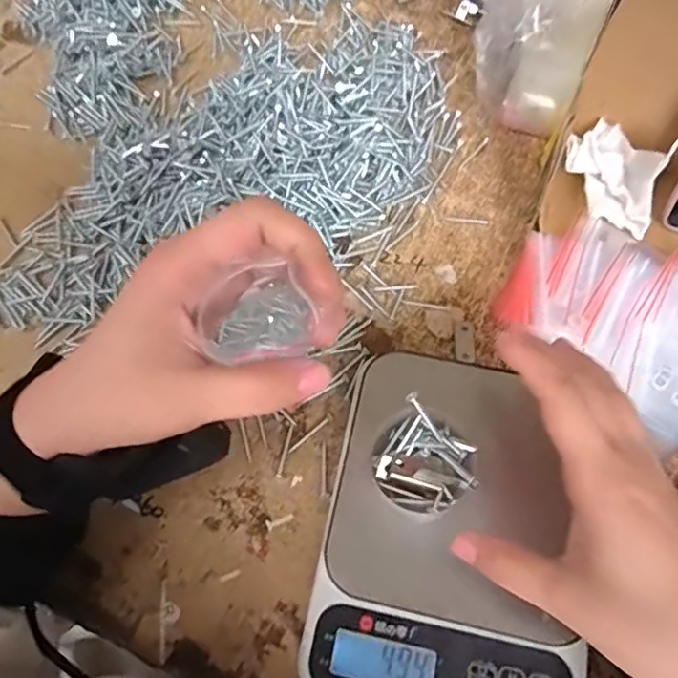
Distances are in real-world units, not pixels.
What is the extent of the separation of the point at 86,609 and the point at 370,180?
0.330m

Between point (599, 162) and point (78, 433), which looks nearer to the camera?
point (78, 433)

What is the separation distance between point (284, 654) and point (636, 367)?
0.271 m

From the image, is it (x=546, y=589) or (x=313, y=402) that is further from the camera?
(x=313, y=402)

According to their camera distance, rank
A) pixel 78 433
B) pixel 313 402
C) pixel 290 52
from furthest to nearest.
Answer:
1. pixel 290 52
2. pixel 313 402
3. pixel 78 433

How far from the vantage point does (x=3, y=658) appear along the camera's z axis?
11.22 inches

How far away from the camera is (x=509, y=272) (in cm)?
40.7

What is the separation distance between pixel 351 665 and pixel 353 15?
0.484 m

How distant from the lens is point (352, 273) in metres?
0.409

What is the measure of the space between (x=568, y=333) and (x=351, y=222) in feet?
0.543

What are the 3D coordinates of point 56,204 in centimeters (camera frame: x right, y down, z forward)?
(-21.0, -10.0, 43.6)

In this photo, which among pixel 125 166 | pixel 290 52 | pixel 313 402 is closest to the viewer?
pixel 313 402

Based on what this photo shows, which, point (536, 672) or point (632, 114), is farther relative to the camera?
point (632, 114)

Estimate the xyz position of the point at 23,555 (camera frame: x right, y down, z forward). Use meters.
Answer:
(-0.151, 0.103, 0.281)

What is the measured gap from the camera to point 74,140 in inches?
17.89

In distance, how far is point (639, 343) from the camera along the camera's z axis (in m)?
0.370

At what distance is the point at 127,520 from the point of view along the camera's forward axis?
1.162ft

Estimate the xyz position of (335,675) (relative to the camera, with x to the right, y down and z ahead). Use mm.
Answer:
(-2, 173, 302)

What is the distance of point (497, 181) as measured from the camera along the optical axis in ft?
1.435

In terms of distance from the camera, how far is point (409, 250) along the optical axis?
417 millimetres

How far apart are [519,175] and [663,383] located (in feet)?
0.598

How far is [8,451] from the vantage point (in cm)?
23.6

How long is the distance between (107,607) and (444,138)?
1.287 feet
